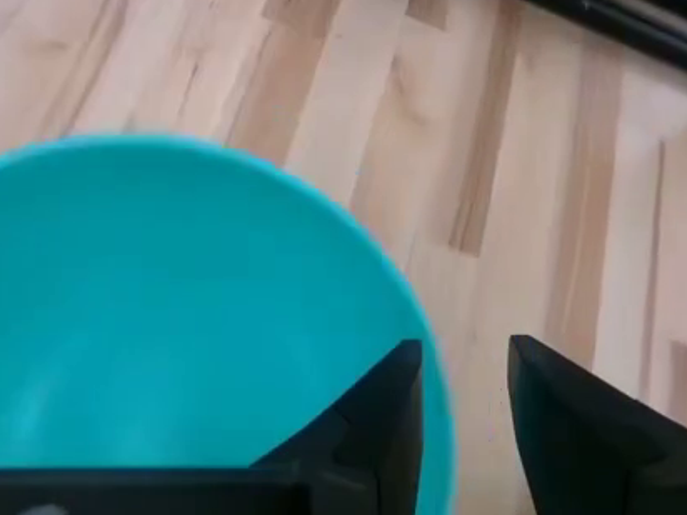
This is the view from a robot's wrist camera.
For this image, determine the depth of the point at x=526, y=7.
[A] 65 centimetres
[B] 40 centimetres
B
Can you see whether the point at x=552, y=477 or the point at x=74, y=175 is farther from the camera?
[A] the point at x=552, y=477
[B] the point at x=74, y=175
B
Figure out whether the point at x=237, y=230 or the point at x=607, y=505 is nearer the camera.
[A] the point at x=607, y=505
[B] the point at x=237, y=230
A
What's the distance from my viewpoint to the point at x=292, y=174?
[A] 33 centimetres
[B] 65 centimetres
A
